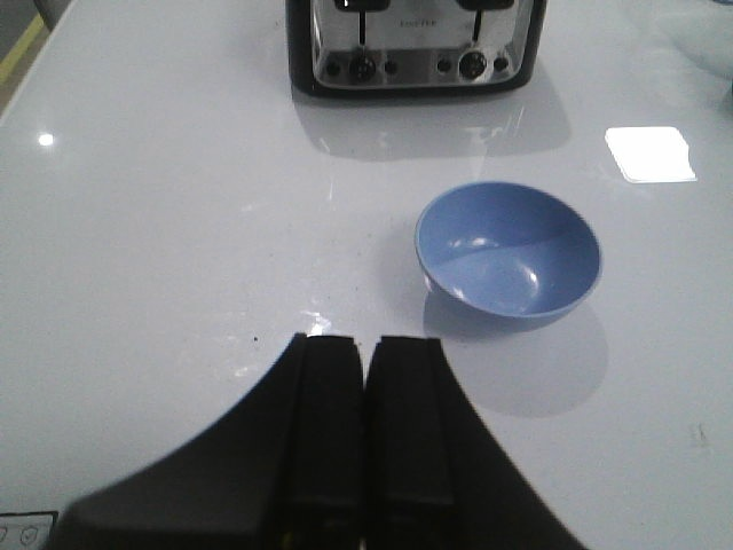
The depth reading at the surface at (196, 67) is 66.5 cm.
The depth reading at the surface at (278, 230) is 49.1 cm.
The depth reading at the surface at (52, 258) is 47.0 cm.
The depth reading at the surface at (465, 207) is 45.9 cm.
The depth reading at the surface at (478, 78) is 59.5 cm.
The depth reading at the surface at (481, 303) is 43.8 cm.
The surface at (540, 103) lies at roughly 62.1 cm from the camera.
